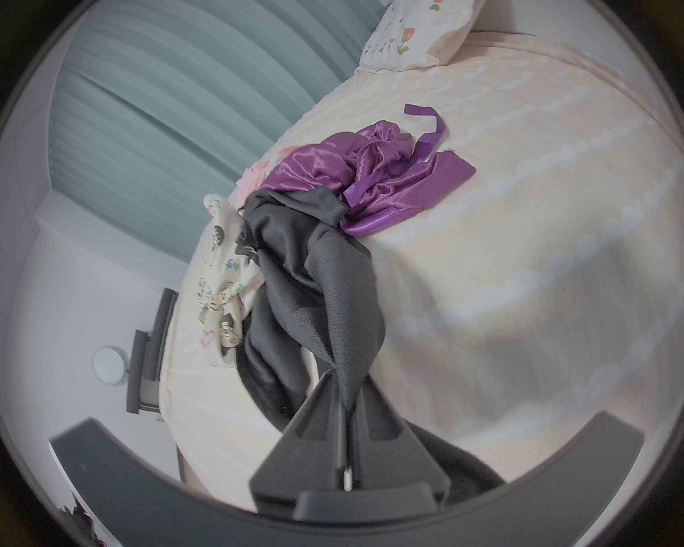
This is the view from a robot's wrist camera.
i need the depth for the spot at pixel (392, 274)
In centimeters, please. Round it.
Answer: 15 cm or so.
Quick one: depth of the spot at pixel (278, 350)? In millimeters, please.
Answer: It's 164 mm away.
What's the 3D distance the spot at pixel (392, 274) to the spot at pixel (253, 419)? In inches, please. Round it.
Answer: They're about 10 in apart.
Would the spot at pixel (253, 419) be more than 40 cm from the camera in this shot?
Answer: no
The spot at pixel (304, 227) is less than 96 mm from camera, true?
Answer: no
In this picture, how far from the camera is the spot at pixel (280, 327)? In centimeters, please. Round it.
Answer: That's 18 cm.
